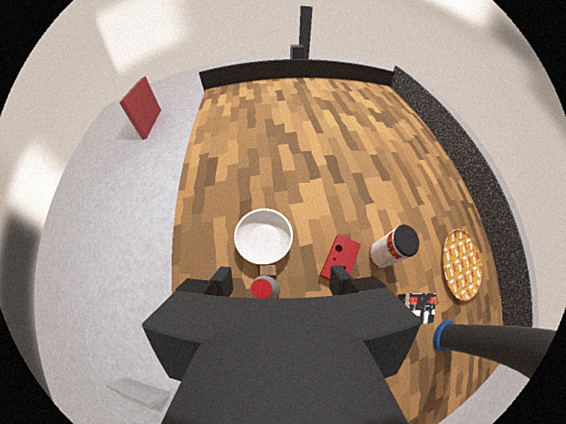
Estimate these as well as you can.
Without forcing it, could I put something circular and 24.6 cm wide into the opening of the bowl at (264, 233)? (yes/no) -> No.
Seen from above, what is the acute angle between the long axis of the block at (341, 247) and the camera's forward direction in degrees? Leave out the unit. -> 27
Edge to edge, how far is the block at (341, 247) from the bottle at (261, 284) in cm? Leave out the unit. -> 9.0
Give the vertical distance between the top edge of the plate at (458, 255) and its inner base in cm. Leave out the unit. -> 1.6
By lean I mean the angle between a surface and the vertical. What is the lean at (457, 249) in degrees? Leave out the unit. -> 90
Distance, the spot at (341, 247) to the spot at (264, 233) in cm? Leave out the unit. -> 17.8
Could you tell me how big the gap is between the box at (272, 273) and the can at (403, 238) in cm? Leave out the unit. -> 22.1
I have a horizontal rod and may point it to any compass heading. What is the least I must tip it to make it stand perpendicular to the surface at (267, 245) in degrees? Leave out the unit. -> 90
